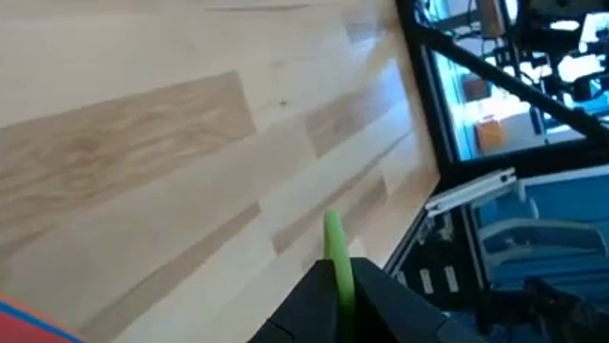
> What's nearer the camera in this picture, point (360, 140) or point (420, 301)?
point (420, 301)
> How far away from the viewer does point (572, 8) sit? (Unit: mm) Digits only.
259
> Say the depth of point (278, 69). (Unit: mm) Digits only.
413
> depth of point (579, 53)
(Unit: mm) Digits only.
270
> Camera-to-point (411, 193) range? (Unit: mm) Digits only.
731
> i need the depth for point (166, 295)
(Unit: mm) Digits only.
259
